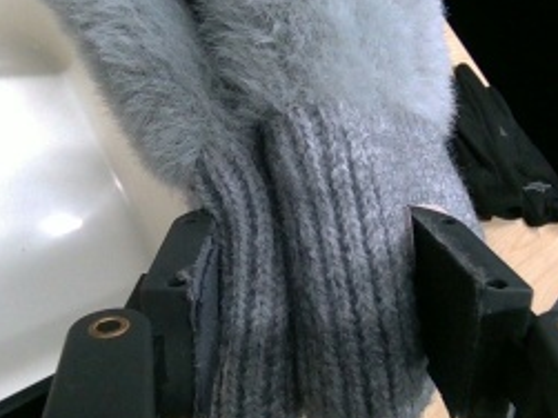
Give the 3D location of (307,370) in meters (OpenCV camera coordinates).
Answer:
(0.005, 0.030, 0.088)

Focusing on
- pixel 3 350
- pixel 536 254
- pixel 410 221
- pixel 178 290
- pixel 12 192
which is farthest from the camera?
pixel 536 254

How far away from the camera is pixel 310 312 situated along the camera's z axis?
86mm

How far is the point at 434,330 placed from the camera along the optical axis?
0.08 metres

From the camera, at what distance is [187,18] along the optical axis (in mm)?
94

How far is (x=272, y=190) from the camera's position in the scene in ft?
0.30

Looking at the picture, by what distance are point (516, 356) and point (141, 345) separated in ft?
0.18

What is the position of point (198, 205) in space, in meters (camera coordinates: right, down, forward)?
(-0.016, -0.001, 0.095)

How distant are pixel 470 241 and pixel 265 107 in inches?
1.72

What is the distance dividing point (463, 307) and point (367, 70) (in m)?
0.05

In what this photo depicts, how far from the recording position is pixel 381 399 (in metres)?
0.09

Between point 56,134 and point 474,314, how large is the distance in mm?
239

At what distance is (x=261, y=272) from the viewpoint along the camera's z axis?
89 millimetres

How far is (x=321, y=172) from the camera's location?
87 mm

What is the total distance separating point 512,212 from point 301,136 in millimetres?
472

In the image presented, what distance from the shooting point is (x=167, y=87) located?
93mm

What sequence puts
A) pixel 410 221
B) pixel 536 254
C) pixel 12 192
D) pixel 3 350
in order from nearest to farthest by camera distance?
1. pixel 410 221
2. pixel 3 350
3. pixel 12 192
4. pixel 536 254

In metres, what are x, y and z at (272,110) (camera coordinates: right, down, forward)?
(-0.001, -0.019, 0.091)

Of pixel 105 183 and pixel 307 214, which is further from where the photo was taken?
pixel 105 183

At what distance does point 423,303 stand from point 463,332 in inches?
0.56

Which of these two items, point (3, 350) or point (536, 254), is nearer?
point (3, 350)

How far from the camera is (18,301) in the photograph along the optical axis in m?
0.21

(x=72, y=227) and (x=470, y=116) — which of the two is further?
(x=470, y=116)
